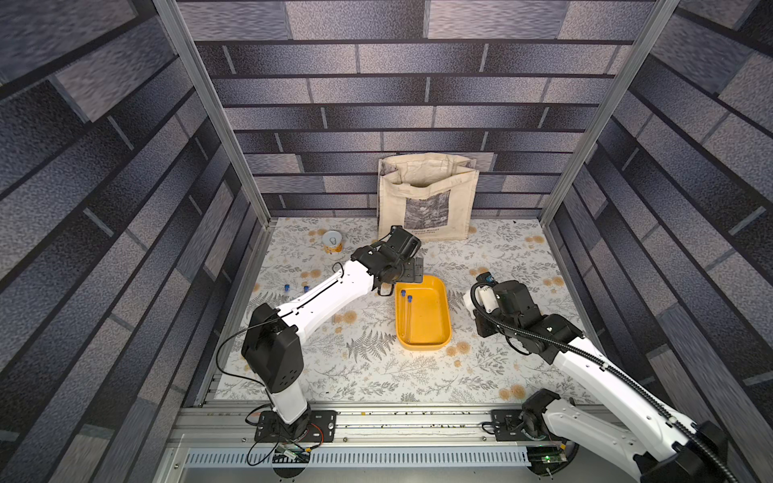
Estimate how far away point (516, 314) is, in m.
0.599
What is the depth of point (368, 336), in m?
0.911
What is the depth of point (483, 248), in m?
1.146
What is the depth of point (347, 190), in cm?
116.9
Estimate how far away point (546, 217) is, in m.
1.240
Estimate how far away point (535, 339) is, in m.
0.548
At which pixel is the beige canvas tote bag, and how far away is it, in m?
(426, 197), 0.950 m
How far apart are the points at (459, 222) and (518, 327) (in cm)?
57.9
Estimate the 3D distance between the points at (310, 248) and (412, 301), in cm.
45.1
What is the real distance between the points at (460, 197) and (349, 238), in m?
0.457
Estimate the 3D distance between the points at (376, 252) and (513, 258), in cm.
70.6
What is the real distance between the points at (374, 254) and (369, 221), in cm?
64.7
